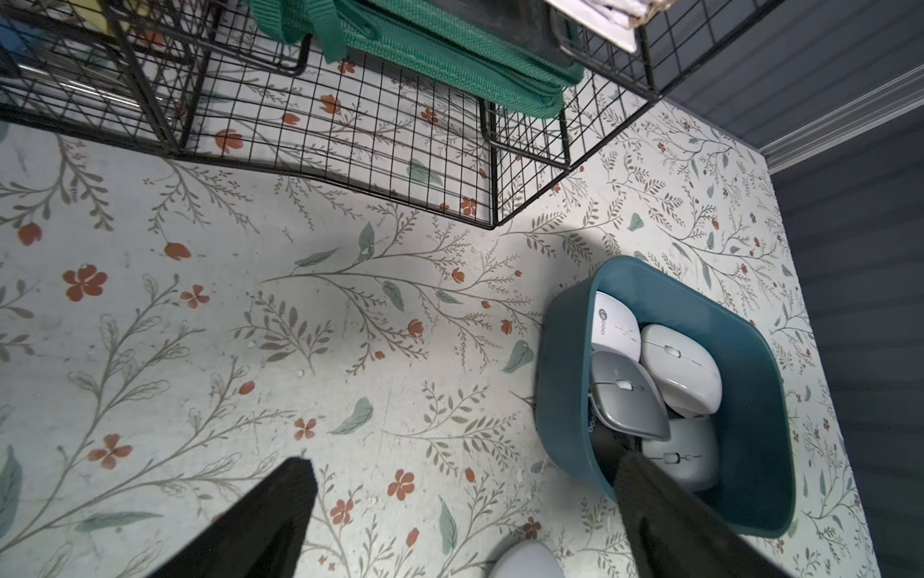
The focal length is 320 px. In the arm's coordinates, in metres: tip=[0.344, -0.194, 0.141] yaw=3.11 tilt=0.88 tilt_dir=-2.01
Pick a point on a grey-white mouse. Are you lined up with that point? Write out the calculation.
Grey-white mouse: pixel (685, 456)
Where the gripper would land if lowered straight down: (373, 435)
Gap right in the image ≈ 0.260 m
Gap up in the image ≈ -0.024 m
Image right, in the arm's axes = (cos(yaw), sin(yaw)) = (cos(3.11), sin(3.11)) = (-1.000, 0.032)
Image up, in the arm's axes = (-sin(yaw), cos(yaw)) = (-0.032, -1.000)
Move = gap right * image right + gap up * image up = 0.260 * (-1.000, 0.032) + (-0.024) * (-0.032, -1.000) = (-0.259, 0.032) m
New position = tip + move = (0.344, -0.194) + (-0.259, 0.032) = (0.085, -0.162) m
Length of the move = sqrt((-0.259)^2 + 0.032^2) = 0.261 m
Lined up (within 0.02 m)? 0.261 >= 0.02, so no
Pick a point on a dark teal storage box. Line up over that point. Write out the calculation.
Dark teal storage box: pixel (752, 498)
Where the gripper would land if lowered straight down: (373, 435)
Gap right in the image ≈ 0.312 m
Gap up in the image ≈ -0.056 m
Image right, in the arm's axes = (cos(yaw), sin(yaw)) = (cos(3.11), sin(3.11)) = (-1.000, 0.032)
Image up, in the arm's axes = (-sin(yaw), cos(yaw)) = (-0.032, -1.000)
Move = gap right * image right + gap up * image up = 0.312 * (-1.000, 0.032) + (-0.056) * (-0.032, -1.000) = (-0.310, 0.066) m
New position = tip + move = (0.344, -0.194) + (-0.310, 0.066) = (0.034, -0.128) m
Length of the move = sqrt((-0.310)^2 + 0.066^2) = 0.317 m
Lined up before moving (within 0.02 m)? 0.317 >= 0.02, so no
